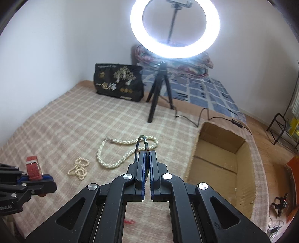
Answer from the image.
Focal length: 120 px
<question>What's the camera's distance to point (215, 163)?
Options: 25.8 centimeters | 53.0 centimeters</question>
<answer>25.8 centimeters</answer>
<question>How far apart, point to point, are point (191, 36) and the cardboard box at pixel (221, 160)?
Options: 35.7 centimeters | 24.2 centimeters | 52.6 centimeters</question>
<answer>35.7 centimeters</answer>
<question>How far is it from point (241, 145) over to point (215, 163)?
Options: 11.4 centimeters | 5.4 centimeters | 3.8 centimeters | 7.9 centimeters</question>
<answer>11.4 centimeters</answer>
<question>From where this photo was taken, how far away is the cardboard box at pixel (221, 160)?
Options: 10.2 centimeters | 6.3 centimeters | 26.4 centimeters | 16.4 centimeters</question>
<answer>26.4 centimeters</answer>
